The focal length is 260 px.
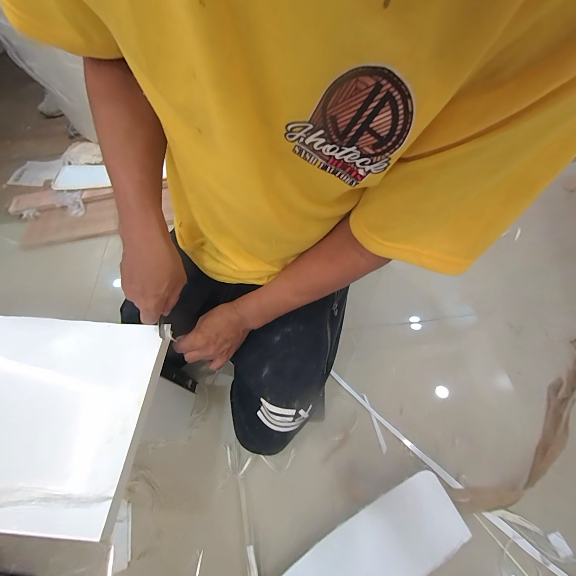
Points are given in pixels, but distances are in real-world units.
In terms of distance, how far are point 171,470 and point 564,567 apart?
706mm

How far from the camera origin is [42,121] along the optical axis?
1143 millimetres

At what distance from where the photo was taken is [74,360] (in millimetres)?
395

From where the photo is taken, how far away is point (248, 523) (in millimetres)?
491

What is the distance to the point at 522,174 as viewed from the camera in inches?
7.83

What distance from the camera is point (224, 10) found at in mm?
135

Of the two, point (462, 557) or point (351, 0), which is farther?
point (462, 557)

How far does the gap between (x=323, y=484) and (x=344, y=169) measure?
0.57m

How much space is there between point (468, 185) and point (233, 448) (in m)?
0.61

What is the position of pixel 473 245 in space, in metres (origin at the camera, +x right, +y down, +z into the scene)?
(0.180, -0.042, 0.255)

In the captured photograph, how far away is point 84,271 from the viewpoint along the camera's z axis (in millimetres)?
772

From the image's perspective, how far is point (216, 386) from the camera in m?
0.63

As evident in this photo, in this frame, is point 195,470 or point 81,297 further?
point 81,297

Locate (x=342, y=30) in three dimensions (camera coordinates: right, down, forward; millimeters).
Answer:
(27, -128, 130)

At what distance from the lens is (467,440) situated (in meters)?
0.55

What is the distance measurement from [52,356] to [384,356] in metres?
0.65

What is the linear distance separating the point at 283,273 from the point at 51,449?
37.6cm

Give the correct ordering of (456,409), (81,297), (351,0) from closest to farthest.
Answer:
(351,0) < (456,409) < (81,297)

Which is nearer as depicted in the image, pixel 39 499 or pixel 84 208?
pixel 39 499

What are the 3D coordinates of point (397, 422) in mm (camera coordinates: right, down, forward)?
(239, 294, 573)

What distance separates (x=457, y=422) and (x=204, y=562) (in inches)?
22.52

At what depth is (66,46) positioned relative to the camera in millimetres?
238

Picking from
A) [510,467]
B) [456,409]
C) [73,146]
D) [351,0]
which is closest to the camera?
[351,0]
